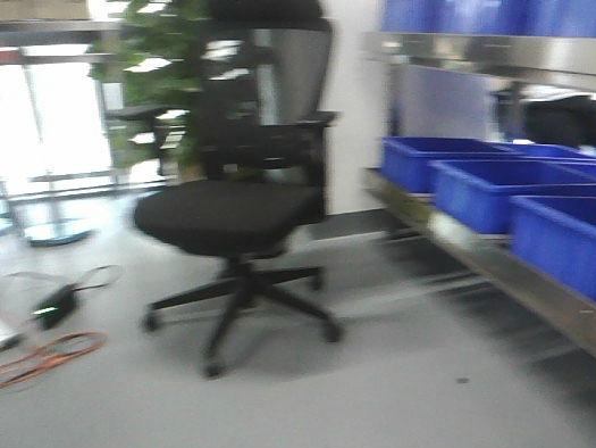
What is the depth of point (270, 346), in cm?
181.4
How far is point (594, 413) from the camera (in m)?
1.462
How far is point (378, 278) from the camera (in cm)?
229.4
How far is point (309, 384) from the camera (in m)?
1.633
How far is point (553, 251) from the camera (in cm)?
142.0
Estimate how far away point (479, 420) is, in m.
1.481
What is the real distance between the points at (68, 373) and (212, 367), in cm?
43.7
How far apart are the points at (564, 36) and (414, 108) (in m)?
1.295
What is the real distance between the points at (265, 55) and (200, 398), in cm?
116.6
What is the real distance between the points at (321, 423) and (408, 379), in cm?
30.5
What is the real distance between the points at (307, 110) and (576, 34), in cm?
92.5
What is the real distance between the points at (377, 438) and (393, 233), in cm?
141.8
